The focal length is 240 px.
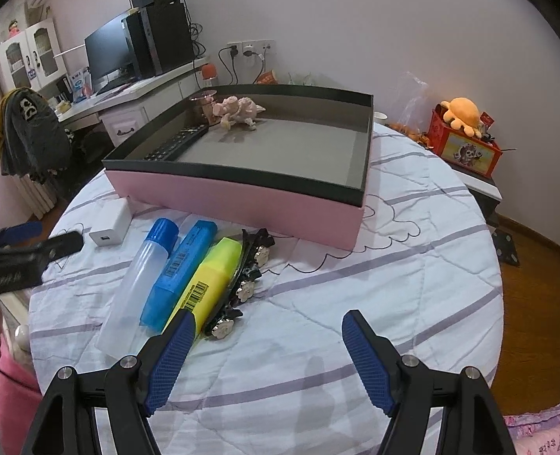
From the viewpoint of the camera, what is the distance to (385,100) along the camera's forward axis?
936 mm

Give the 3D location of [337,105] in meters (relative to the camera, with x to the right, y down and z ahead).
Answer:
(0.084, -0.178, 0.312)

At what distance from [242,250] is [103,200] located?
221mm

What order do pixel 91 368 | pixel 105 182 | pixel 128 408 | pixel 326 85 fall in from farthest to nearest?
pixel 326 85 → pixel 105 182 → pixel 91 368 → pixel 128 408

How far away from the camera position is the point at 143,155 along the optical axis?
27.8cm

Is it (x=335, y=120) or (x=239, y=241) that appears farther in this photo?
(x=335, y=120)

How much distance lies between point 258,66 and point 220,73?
0.721 ft

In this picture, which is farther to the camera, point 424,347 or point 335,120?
point 335,120

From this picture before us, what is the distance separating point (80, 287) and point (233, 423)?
190 mm

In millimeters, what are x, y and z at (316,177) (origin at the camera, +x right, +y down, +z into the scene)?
(38, -53, 246)

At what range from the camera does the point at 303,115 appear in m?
0.339

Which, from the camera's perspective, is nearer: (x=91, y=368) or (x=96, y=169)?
(x=91, y=368)

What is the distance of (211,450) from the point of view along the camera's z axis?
0.091m

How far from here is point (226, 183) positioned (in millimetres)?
180

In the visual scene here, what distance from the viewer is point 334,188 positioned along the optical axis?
154mm

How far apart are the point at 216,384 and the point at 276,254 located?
0.348ft

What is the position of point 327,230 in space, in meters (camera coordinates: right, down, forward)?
(0.036, 0.002, 0.178)

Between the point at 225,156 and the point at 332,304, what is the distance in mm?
215

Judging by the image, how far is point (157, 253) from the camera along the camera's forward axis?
0.176 meters

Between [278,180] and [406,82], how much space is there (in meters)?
1.062

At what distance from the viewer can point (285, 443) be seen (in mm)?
95

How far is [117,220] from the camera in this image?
8.04 inches

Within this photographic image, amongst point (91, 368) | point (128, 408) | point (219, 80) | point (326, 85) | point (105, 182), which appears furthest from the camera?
point (219, 80)
